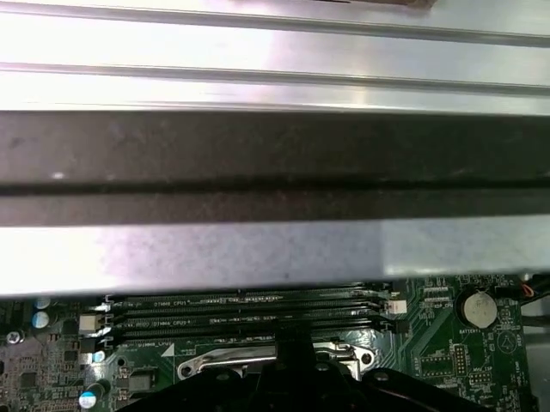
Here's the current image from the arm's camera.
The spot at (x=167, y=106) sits 20.9cm from the camera.
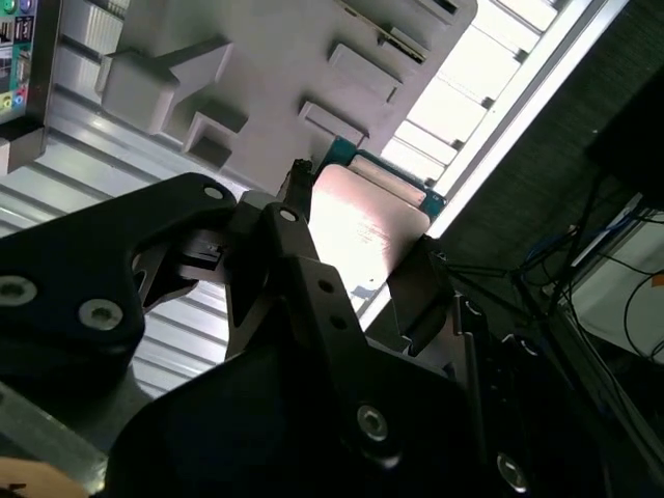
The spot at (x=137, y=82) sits 18.9cm from the camera.
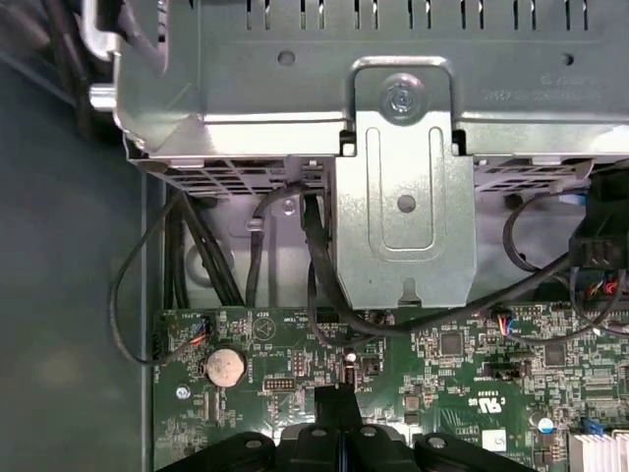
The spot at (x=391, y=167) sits 13.5cm from the camera.
